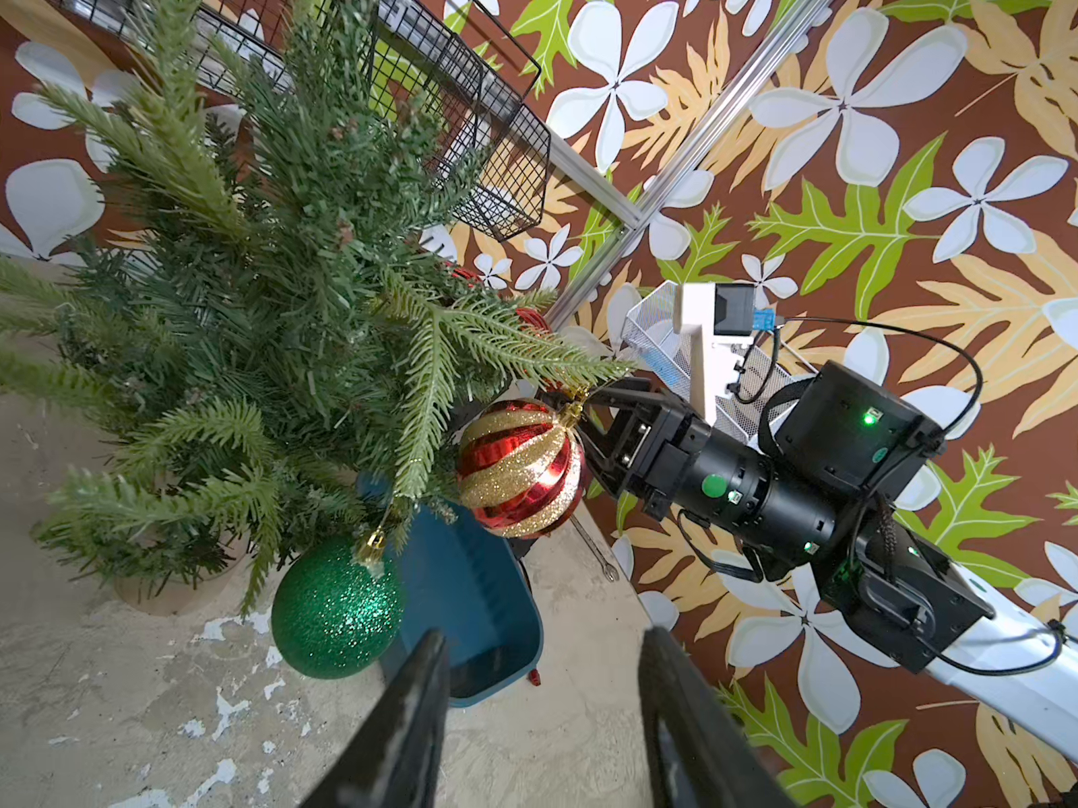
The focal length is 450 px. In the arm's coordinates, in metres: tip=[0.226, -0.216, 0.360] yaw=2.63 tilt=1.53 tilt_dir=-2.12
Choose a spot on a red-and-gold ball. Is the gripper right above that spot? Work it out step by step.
Red-and-gold ball: pixel (519, 447)
Spot straight below the gripper: below the image
Gap right in the image ≈ 0.018 m
Gap up in the image ≈ 0.134 m
Image right, in the arm's axes = (cos(yaw), sin(yaw)) = (cos(2.63), sin(2.63)) = (-0.872, 0.490)
Image up, in the arm's axes = (-sin(yaw), cos(yaw)) = (-0.490, -0.872)
Move = gap right × image right + gap up × image up = 0.018 × (-0.872, 0.490) + 0.134 × (-0.490, -0.872) = (-0.081, -0.108) m
Goal = tip + move = (0.226, -0.216) + (-0.081, -0.108) = (0.145, -0.324) m
Length of the move = √((-0.081)² + (-0.108)²) = 0.135 m
Lined up (within 0.02 m)? 0.135 ≥ 0.02, so no
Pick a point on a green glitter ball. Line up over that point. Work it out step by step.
Green glitter ball: pixel (335, 615)
Spot straight below the gripper: below the image
Gap right in the image ≈ -0.020 m
Gap up in the image ≈ 0.064 m
Image right, in the arm's axes = (cos(yaw), sin(yaw)) = (cos(2.63), sin(2.63)) = (-0.872, 0.490)
Image up, in the arm's axes = (-sin(yaw), cos(yaw)) = (-0.490, -0.872)
Move = gap right × image right + gap up × image up = -0.020 × (-0.872, 0.490) + 0.064 × (-0.490, -0.872) = (-0.014, -0.066) m
Goal = tip + move = (0.226, -0.216) + (-0.014, -0.066) = (0.212, -0.282) m
Length of the move = √((-0.014)² + (-0.066)²) = 0.067 m
Already lined up (within 0.02 m)? 0.067 ≥ 0.02, so no
